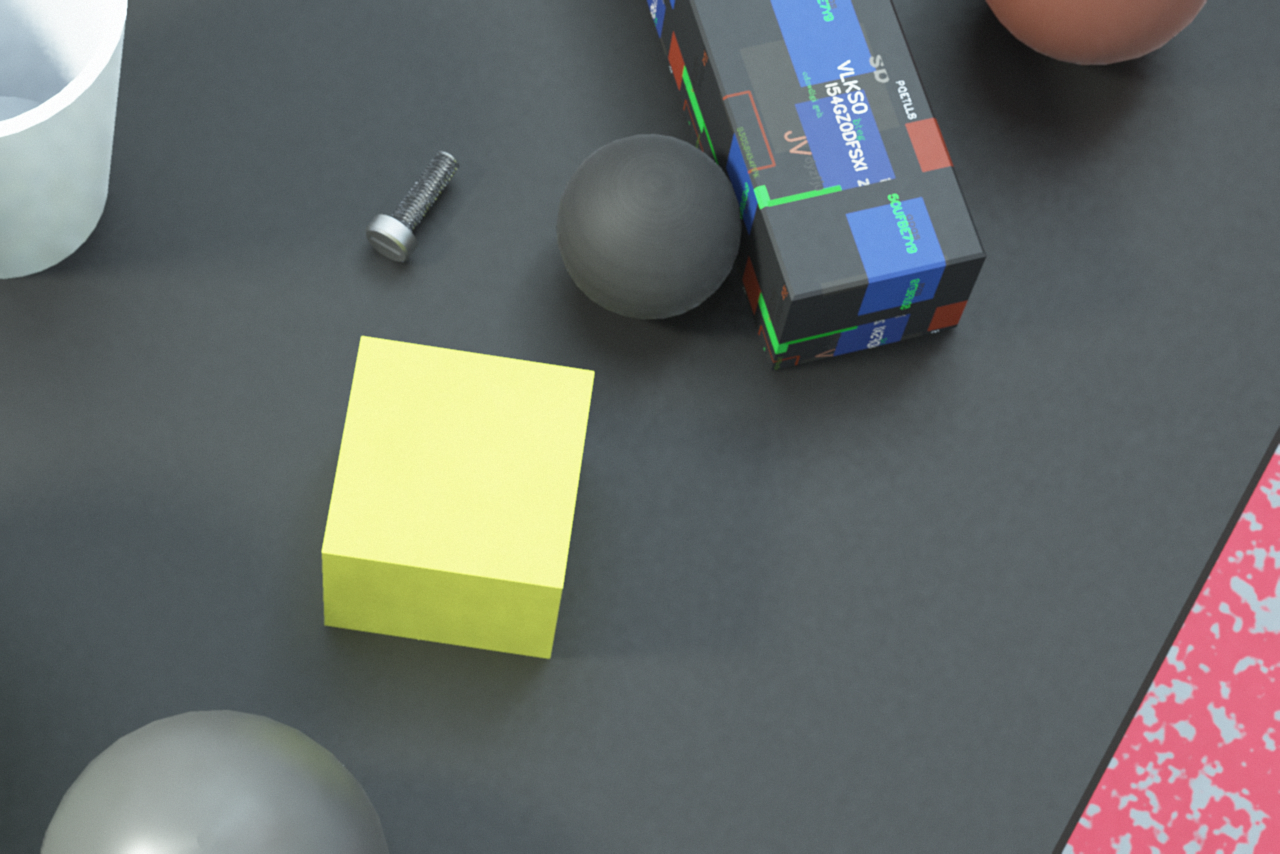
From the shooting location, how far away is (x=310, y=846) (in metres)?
0.55

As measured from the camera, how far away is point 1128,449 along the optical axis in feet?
2.16

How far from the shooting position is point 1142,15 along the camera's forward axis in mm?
657

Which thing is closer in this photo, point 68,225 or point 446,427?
point 446,427

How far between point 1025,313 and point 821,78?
0.236 ft

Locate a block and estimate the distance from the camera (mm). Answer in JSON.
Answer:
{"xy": [454, 497], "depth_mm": 594}

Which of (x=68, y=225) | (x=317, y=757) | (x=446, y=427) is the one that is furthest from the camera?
(x=68, y=225)

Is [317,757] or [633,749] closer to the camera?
[317,757]

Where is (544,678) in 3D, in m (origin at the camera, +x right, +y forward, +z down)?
(-0.020, 0.626, 0.052)

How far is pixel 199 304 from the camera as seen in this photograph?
65.3cm

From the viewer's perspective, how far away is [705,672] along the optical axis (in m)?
0.63

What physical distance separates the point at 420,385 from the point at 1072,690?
0.15m

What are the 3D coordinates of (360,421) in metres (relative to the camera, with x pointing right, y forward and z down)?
(-0.056, 0.599, -0.001)

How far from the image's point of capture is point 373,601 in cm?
60.9

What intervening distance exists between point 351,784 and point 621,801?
0.240 feet

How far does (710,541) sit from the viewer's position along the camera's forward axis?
0.64 m

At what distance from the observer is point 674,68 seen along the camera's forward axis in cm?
68.1

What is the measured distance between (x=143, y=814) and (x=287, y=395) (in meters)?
0.13
